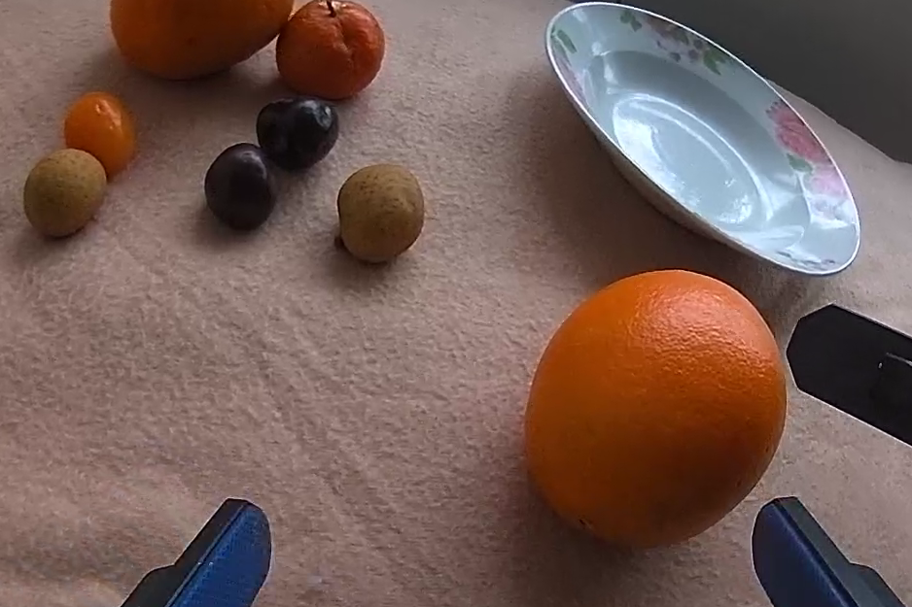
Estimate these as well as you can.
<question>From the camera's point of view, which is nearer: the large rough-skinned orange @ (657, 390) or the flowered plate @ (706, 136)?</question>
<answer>large rough-skinned orange</answer>
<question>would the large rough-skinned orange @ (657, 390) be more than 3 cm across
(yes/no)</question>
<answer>yes</answer>
